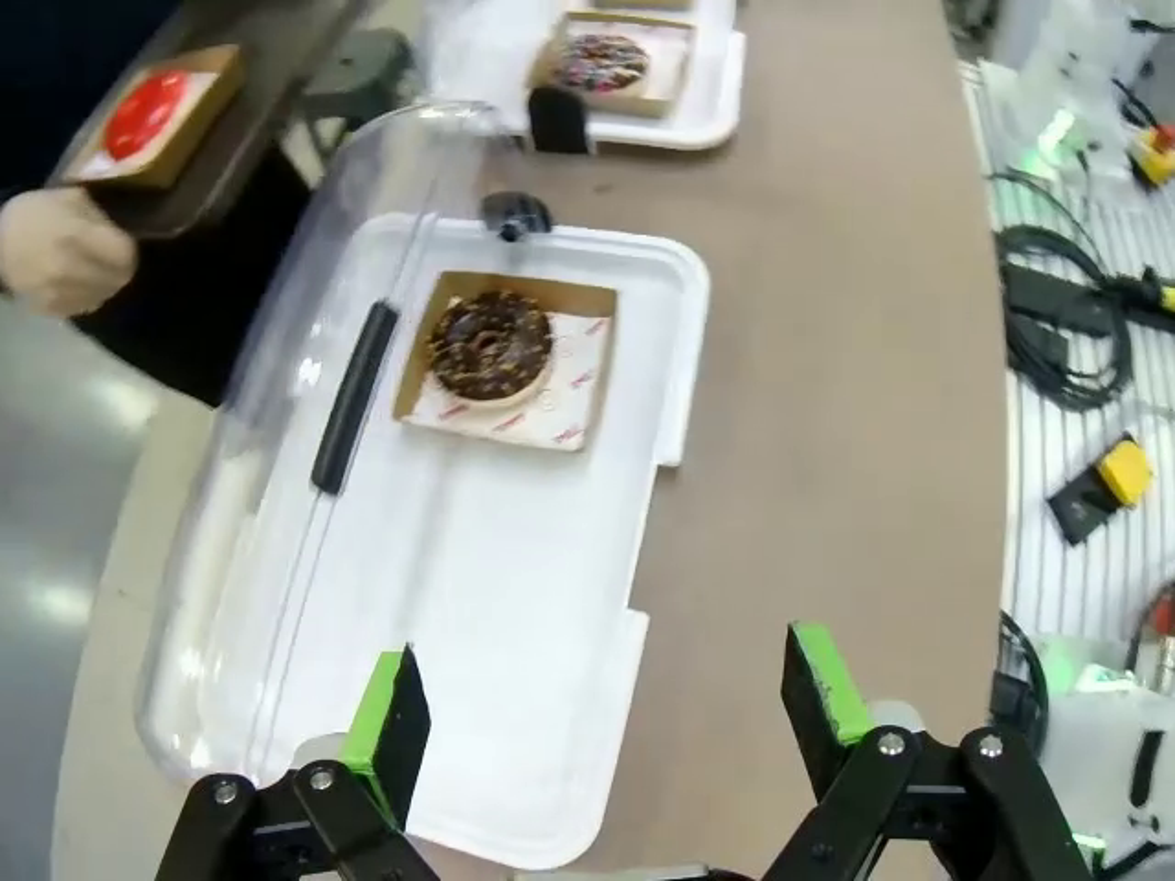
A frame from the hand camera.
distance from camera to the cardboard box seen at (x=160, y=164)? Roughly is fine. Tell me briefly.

The cardboard box seen at (x=160, y=164) lies at roughly 329 mm from the camera.

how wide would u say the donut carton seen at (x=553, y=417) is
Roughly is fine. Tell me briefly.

The breadth of the donut carton seen at (x=553, y=417) is about 146 mm.

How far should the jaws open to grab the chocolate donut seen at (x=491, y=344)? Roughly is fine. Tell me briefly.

In reality, the chocolate donut seen at (x=491, y=344) is 88 mm wide.

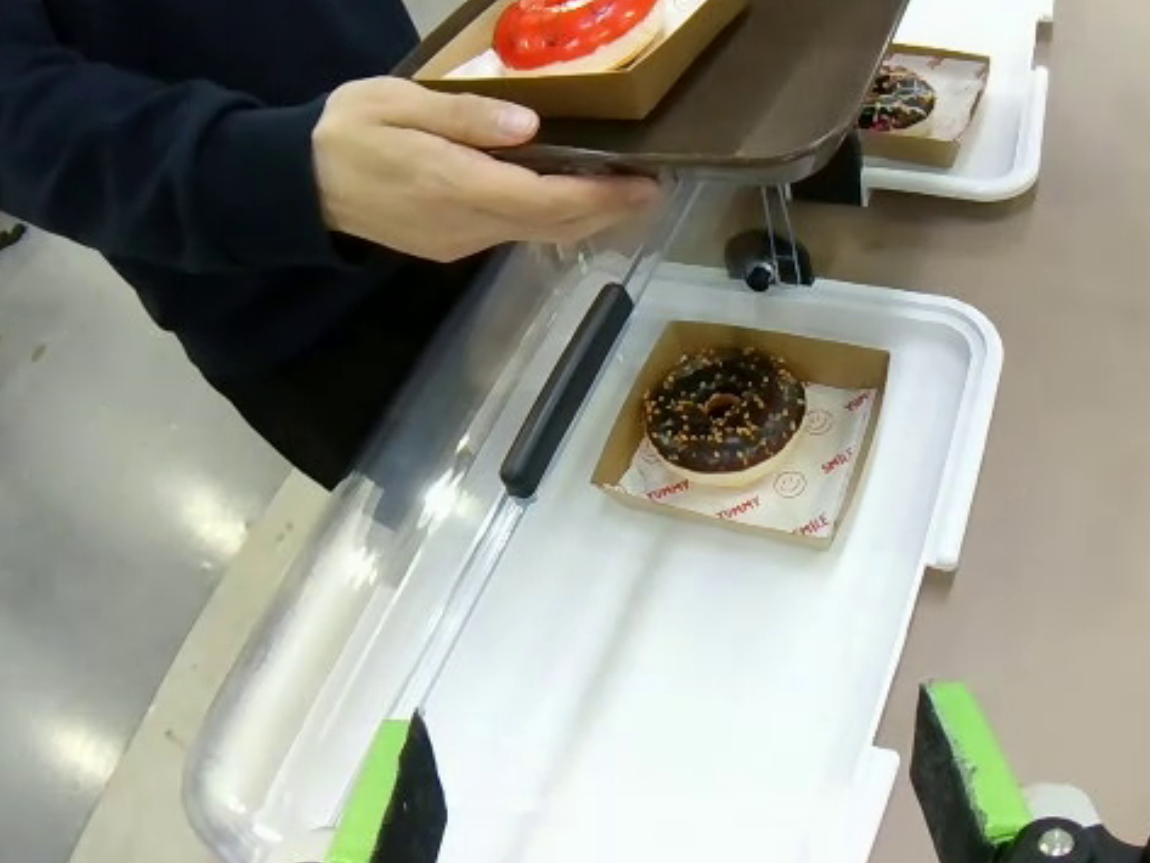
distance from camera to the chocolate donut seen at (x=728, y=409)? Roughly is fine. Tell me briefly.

The chocolate donut seen at (x=728, y=409) lies at roughly 497 mm from the camera.

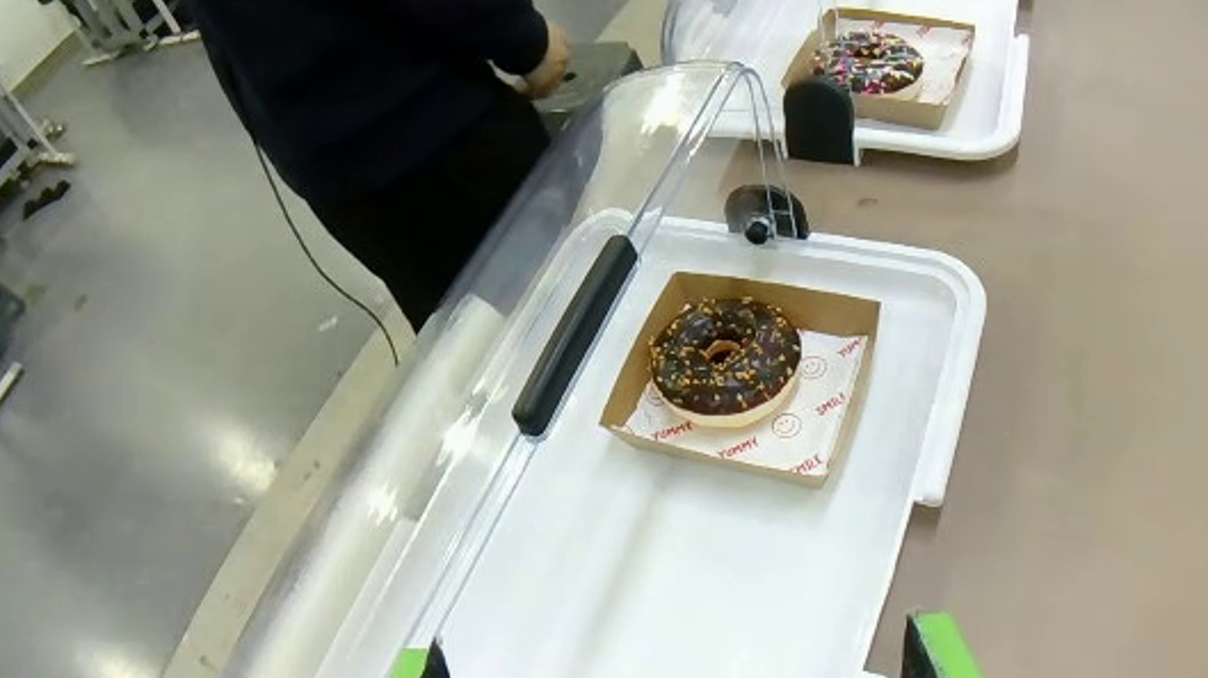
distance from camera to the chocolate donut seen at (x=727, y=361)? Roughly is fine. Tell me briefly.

The chocolate donut seen at (x=727, y=361) lies at roughly 491 mm from the camera.

